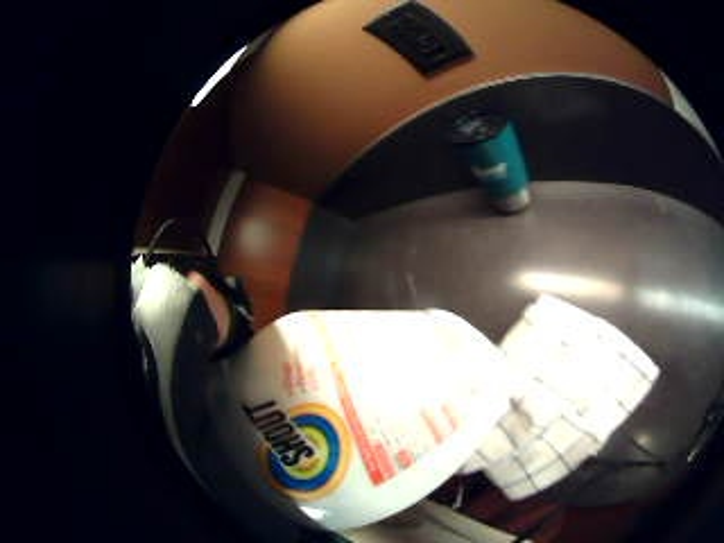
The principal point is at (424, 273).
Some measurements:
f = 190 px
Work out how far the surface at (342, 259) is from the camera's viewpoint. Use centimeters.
99.5 cm
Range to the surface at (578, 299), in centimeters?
24.0 cm
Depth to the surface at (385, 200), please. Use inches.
26.7 in
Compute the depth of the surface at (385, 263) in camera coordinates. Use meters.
0.702 m
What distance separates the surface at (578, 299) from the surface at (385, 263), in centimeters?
62.2 cm
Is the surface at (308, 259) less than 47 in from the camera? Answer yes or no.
yes
